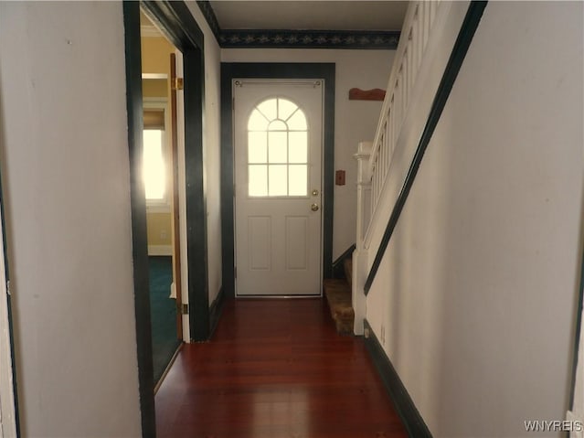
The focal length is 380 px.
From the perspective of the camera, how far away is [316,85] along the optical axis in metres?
3.75

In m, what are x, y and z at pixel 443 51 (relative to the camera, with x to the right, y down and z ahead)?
(0.58, -0.64, 1.48)

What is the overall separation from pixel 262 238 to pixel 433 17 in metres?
2.67

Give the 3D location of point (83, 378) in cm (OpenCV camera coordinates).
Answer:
(-60, 46, 111)

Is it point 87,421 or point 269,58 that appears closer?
point 87,421

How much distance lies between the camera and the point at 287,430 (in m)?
1.89

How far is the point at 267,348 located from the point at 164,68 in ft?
8.55

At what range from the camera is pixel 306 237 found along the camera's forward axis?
389 cm

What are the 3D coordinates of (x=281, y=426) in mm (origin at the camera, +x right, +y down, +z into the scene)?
(-50, 1036, 1920)

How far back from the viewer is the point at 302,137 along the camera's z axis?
12.5 feet

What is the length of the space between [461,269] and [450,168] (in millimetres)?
372

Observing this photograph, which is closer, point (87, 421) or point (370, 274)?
point (87, 421)

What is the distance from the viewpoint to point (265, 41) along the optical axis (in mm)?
3695

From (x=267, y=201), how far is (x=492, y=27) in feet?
9.39

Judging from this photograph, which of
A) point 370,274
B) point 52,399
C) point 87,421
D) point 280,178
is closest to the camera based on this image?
point 52,399

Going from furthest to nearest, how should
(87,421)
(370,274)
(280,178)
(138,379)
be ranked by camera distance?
(280,178) → (370,274) → (138,379) → (87,421)

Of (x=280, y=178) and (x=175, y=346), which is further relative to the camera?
(x=280, y=178)

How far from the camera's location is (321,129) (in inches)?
149

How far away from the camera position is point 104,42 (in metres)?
1.23

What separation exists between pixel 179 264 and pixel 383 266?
145 centimetres

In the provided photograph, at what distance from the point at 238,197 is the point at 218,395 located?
2.05 meters

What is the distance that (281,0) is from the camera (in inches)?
120

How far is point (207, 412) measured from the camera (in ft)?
6.64
